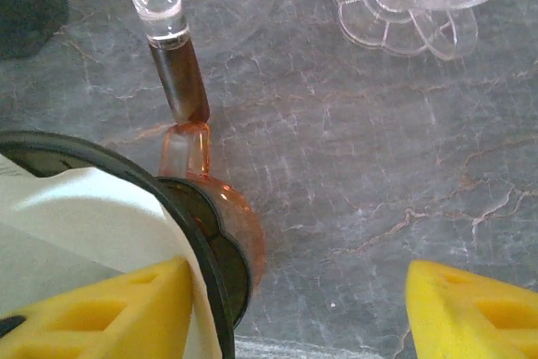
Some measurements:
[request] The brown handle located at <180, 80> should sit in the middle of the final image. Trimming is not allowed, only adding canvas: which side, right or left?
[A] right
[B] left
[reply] B
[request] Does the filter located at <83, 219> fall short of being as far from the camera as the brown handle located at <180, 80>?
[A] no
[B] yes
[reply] B
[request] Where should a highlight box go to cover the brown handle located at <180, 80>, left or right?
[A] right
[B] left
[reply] B
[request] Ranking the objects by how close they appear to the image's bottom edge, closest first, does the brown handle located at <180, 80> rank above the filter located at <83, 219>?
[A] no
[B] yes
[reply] A
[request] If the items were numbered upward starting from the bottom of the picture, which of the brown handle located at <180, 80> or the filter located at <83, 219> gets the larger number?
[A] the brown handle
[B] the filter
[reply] A
